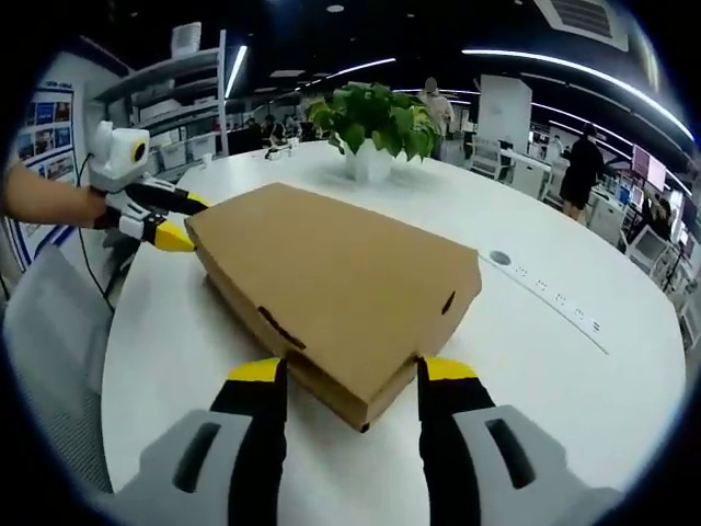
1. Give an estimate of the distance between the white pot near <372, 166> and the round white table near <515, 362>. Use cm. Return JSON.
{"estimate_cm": 58.1}
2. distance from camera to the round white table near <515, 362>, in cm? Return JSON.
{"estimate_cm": 17.5}
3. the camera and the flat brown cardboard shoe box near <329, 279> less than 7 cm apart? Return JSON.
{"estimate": false}
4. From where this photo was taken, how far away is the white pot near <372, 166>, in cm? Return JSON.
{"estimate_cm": 61.2}
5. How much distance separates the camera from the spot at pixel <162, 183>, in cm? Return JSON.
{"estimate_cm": 22.6}
